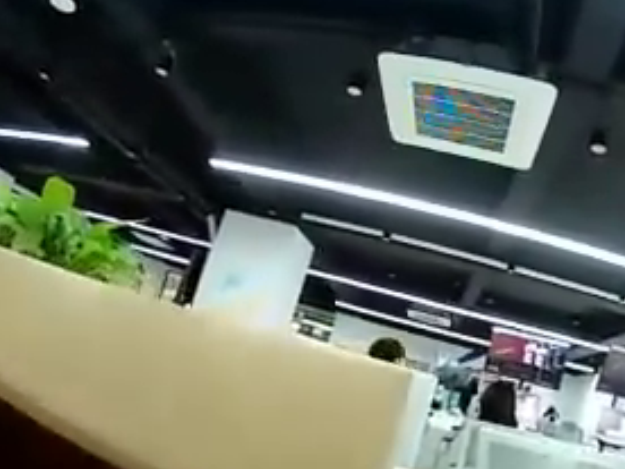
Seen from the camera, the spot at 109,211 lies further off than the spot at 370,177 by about 3.5 feet.
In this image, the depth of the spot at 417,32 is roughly 7.9 feet.
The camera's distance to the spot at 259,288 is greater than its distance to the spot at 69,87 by 3.0 feet.
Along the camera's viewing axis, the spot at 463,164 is 11.1 feet out.
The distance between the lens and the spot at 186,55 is 10.4 feet.
